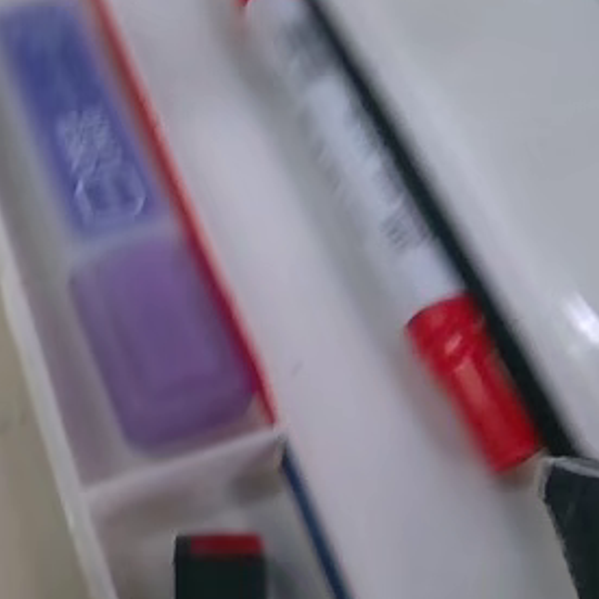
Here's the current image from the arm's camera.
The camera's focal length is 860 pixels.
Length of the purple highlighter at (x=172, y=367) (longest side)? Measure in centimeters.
Looks like 3.9 centimeters.

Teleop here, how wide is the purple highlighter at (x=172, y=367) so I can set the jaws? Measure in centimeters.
About 2.5 centimeters, judging by the image.

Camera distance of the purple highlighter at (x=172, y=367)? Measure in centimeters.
Roughly 15.7 centimeters from the viewpoint.

